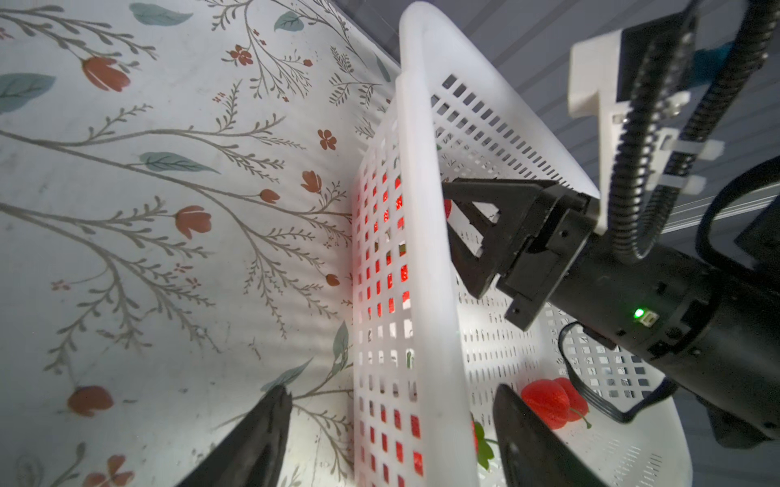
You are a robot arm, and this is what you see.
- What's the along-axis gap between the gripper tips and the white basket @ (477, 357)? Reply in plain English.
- I'd say 115 mm.
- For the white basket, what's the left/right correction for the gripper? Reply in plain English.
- Estimate: 80 mm right.
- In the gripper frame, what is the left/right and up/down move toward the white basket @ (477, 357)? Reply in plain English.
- You'd move 80 mm right and 110 mm down.
